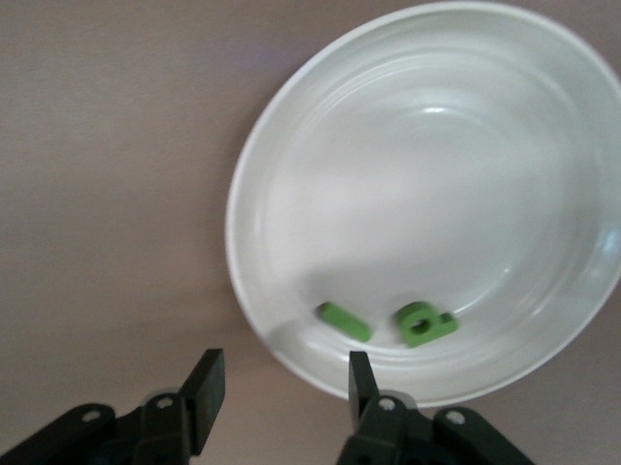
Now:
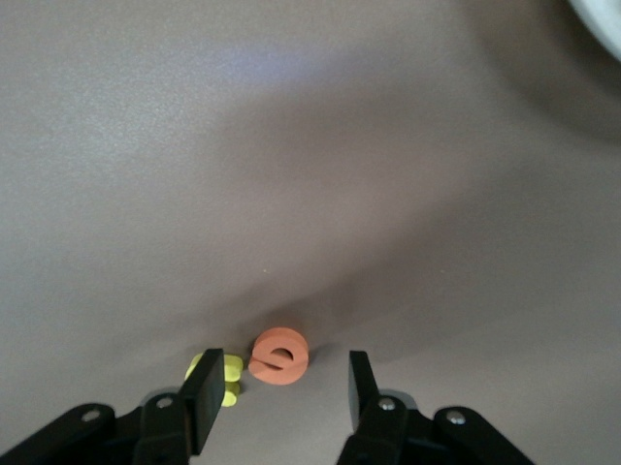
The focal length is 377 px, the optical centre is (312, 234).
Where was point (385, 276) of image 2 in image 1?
hidden
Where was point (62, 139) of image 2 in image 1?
out of view
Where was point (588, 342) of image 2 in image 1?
out of view
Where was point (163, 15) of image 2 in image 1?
[25, 263]
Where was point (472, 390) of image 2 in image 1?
out of view
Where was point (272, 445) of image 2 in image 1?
out of view
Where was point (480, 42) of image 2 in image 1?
[233, 315]
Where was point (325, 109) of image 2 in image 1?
[130, 332]
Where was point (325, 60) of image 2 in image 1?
[133, 306]
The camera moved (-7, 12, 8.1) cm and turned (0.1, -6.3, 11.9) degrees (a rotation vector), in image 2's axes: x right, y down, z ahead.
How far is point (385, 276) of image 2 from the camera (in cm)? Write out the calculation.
Match in image 1: hidden, so can't triangulate
Estimated depth: about 16.0 cm
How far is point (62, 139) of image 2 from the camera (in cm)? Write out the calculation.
Match in image 1: out of view, so can't triangulate
Estimated depth: about 14.1 cm
